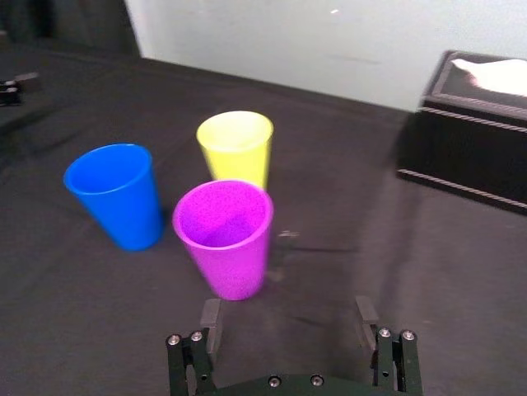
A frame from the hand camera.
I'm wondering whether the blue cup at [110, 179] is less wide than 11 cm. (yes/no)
Yes

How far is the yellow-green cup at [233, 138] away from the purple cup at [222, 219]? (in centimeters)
Roughly 9.7 cm

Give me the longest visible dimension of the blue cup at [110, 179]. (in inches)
Roughly 3.6 in

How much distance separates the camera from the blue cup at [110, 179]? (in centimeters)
Roughly 29.0 cm

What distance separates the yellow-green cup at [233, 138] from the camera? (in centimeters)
Roughly 31.8 cm

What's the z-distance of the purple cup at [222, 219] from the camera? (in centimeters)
Roughly 25.8 cm

